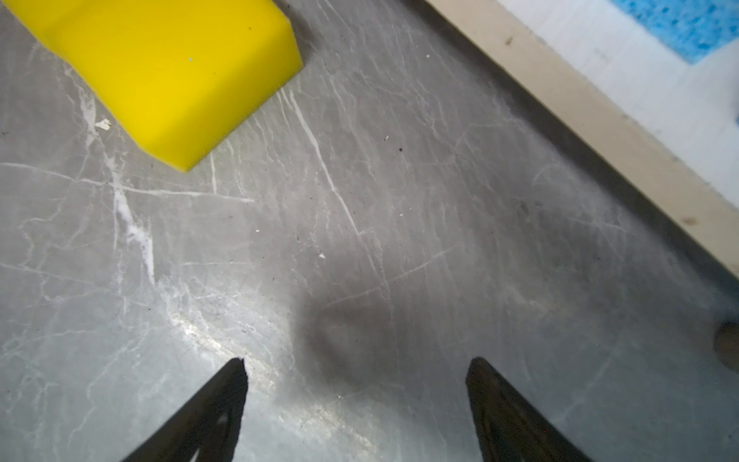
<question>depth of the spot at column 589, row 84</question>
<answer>about 80 mm</answer>
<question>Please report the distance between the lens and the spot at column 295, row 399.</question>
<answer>about 129 mm</answer>
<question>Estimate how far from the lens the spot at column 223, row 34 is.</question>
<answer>about 117 mm</answer>
